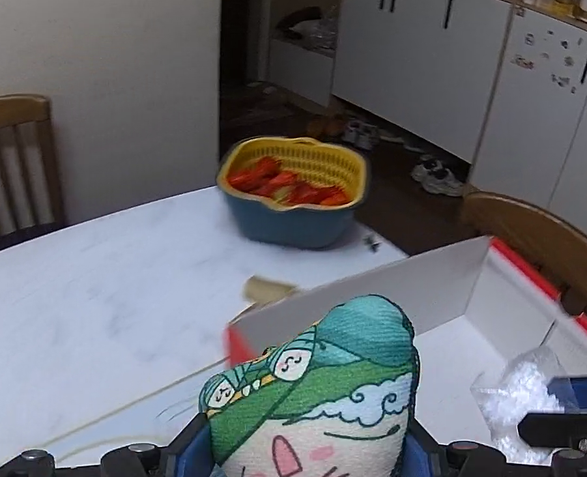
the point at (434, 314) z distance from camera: 48 centimeters.
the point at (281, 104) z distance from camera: 302 centimeters.
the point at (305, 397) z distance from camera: 12 centimeters.
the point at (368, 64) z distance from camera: 247 centimeters.
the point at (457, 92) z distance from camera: 210 centimeters.
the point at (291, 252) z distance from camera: 59 centimeters.
